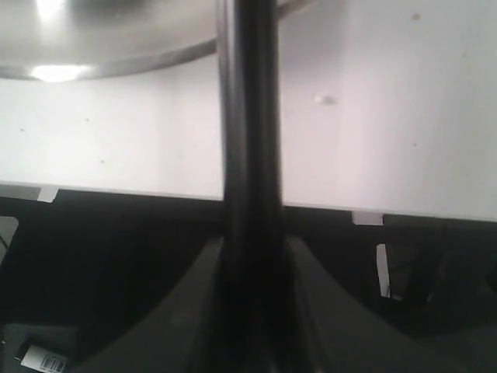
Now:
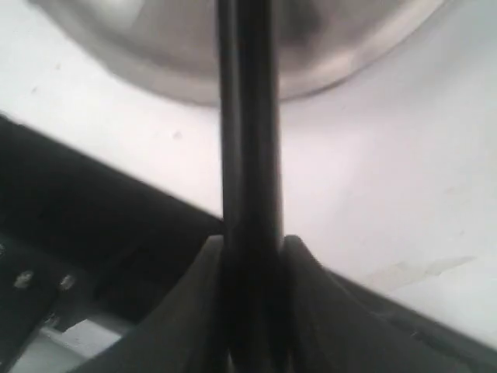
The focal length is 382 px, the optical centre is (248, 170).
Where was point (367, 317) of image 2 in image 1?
on the gripper
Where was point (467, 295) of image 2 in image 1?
out of view
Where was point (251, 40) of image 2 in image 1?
moved
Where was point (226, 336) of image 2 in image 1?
on the gripper
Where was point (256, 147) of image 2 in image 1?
moved
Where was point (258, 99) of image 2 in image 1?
moved
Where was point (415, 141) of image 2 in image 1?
out of view
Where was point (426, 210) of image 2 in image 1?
out of view
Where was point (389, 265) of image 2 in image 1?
out of view
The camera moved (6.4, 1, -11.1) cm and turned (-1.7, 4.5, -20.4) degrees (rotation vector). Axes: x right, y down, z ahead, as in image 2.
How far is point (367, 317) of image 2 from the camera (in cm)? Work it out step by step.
Match in image 1: it moves with the camera, so can't triangulate
Depth: about 7.7 cm
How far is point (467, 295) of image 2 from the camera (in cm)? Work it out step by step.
Match in image 1: out of view, so can't triangulate
Depth: about 25.7 cm
